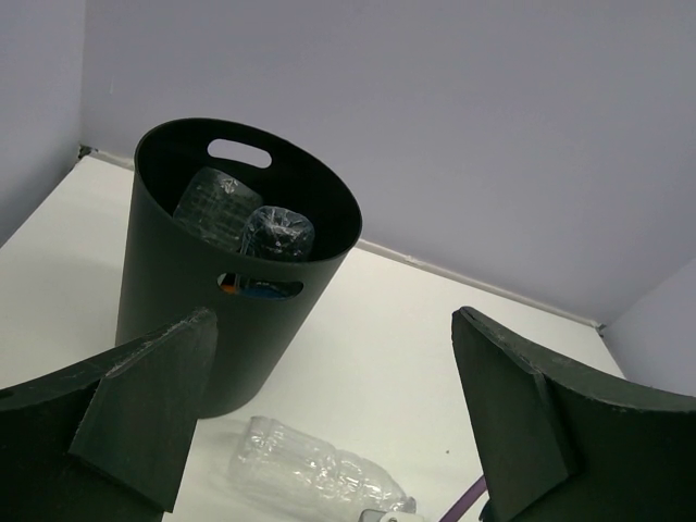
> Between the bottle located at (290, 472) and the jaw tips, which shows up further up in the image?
The jaw tips.
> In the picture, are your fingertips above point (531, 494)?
Yes.
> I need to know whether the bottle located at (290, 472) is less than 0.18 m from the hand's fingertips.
No.
